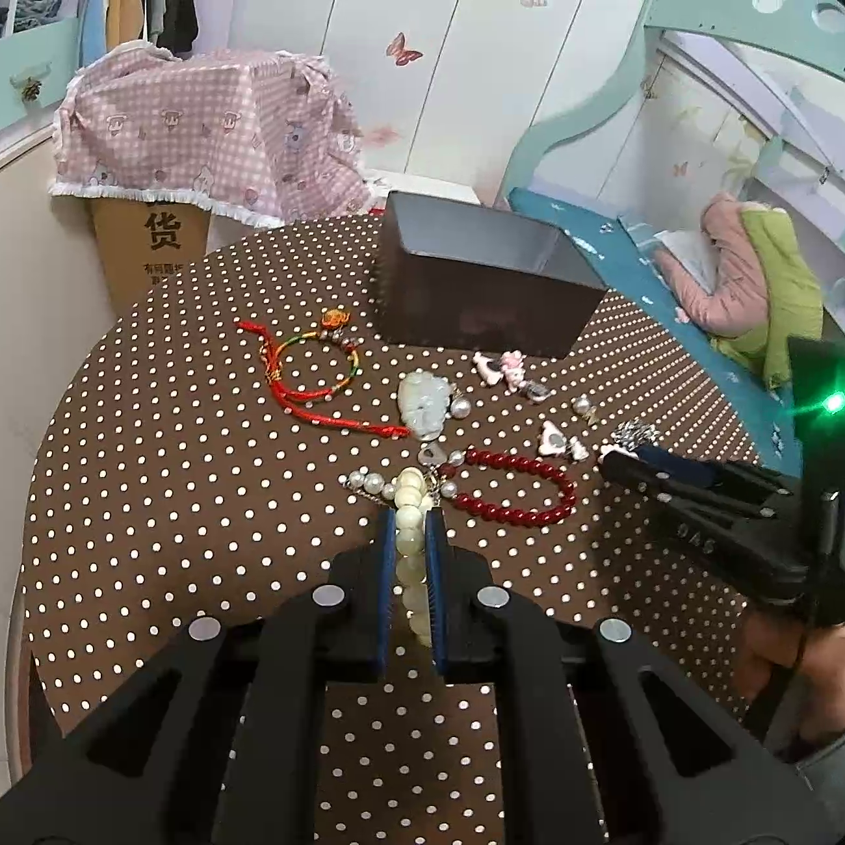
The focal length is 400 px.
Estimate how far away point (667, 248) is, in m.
1.128
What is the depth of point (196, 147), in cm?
58.3
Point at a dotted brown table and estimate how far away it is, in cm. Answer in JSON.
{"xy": [182, 455], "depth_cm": 17.5}
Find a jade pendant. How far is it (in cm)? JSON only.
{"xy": [426, 403], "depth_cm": 21.9}
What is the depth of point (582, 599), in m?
0.173
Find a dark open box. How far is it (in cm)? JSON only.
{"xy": [474, 306], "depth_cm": 23.3}
